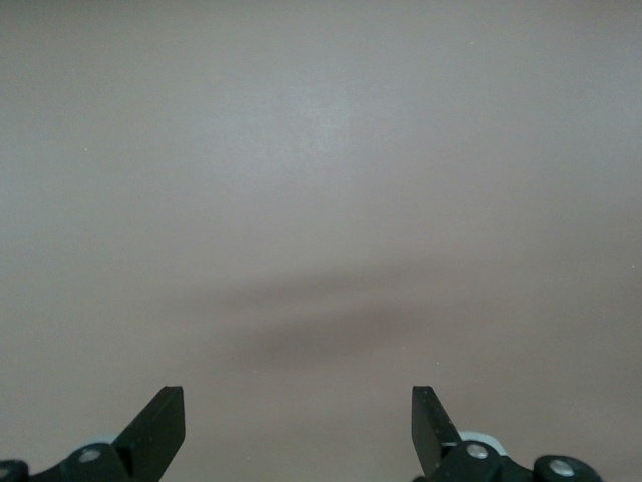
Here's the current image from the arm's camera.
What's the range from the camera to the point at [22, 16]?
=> Its depth is about 51.6 centimeters.
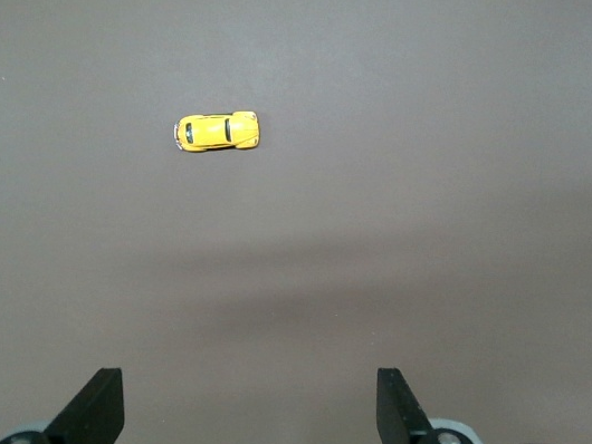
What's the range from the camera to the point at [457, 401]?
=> Its depth is about 66.1 centimeters.
